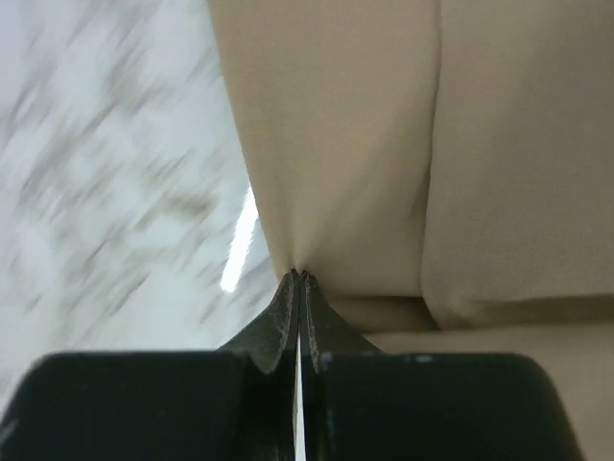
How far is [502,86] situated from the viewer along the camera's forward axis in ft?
0.404

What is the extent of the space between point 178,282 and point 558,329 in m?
0.153

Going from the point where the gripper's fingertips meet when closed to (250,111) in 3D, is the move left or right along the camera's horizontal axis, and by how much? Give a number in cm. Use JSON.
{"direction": "left", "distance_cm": 1.8}

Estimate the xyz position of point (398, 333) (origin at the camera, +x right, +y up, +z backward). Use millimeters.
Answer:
(36, -40, -146)

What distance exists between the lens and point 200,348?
6.84 inches

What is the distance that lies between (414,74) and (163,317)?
0.481 feet

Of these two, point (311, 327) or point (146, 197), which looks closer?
point (311, 327)

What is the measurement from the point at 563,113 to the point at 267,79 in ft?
0.331

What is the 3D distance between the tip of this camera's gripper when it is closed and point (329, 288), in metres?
0.012

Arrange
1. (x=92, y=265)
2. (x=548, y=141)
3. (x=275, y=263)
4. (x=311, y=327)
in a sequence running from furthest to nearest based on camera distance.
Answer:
(x=92, y=265) → (x=275, y=263) → (x=548, y=141) → (x=311, y=327)

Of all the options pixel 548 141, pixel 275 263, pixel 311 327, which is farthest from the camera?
pixel 275 263

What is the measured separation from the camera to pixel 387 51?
127mm

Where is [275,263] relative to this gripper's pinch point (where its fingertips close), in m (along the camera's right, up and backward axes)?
(-0.010, 0.008, -0.004)

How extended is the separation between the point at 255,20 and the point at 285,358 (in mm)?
117

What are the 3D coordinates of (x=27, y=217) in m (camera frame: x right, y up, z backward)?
(-0.131, 0.007, -0.174)

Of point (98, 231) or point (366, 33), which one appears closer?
point (366, 33)

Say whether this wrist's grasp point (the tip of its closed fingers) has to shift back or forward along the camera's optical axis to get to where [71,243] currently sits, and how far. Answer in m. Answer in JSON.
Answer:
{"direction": "forward", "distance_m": 0.024}

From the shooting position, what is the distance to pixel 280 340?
8.4 centimetres

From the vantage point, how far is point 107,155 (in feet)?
0.516

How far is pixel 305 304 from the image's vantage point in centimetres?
10.9

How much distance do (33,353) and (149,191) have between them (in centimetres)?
12.0

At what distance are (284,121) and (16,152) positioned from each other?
0.125 metres

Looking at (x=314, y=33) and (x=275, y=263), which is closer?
(x=314, y=33)

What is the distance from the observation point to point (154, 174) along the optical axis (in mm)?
155

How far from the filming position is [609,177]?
0.123m

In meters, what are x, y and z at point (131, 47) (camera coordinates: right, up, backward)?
(-0.067, 0.071, -0.143)

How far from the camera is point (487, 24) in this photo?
120 millimetres
